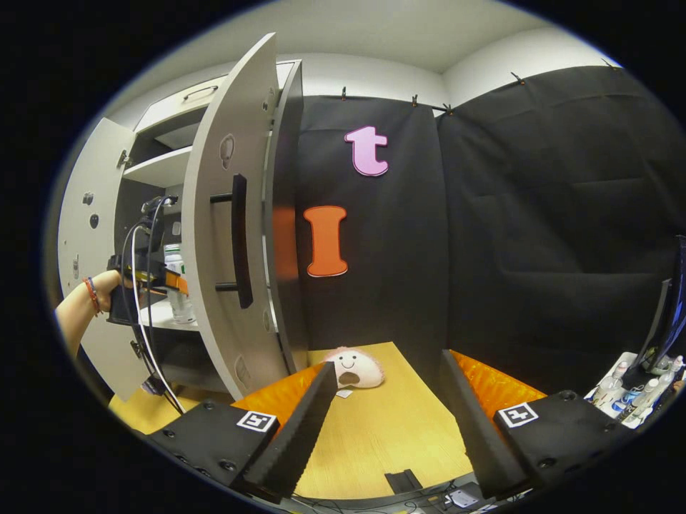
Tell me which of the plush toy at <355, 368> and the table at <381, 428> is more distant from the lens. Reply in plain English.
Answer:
The plush toy lies farther out.
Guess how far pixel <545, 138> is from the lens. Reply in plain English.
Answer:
It's 0.475 m away.
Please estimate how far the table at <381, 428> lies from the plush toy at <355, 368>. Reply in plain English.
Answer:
roughly 0.234 m
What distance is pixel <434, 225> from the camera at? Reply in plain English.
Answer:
About 0.955 m.
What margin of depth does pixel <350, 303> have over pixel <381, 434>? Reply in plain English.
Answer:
I'd say 0.509 m.
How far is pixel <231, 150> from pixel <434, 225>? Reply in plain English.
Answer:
I'd say 0.911 m.
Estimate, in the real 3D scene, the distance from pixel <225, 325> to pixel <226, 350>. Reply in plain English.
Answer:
Approximately 0.030 m.
